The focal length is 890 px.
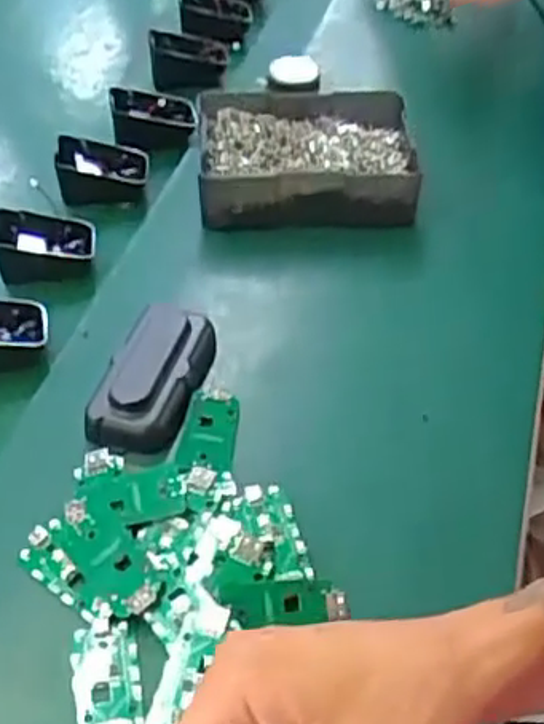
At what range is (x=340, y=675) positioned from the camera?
28.9 cm

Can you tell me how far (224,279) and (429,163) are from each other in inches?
10.90

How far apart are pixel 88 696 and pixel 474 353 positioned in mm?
444

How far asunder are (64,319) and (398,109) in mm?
310

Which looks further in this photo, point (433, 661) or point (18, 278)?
point (18, 278)

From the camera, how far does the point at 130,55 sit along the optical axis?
882 mm

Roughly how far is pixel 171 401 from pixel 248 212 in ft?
0.622

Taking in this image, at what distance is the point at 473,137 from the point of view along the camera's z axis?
0.825 meters

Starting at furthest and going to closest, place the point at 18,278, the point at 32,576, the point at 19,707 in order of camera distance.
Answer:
the point at 18,278, the point at 32,576, the point at 19,707

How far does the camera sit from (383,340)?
0.691 m

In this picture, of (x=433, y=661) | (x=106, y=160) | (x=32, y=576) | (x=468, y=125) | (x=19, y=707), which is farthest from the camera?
(x=468, y=125)

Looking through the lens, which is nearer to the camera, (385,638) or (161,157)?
(385,638)

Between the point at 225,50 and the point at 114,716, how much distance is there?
62.8 cm

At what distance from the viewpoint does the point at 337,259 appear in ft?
2.142

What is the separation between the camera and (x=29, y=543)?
465 millimetres

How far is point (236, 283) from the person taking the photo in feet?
2.045

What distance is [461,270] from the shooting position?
689 millimetres

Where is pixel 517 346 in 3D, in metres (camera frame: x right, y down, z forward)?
(0.206, -0.012, 0.745)

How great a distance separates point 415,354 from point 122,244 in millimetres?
245

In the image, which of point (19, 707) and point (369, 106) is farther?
point (369, 106)

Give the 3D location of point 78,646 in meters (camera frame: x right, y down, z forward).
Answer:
(-0.095, 0.140, 0.428)

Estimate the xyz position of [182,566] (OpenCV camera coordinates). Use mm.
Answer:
(-45, 104, 444)

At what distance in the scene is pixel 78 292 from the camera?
625mm
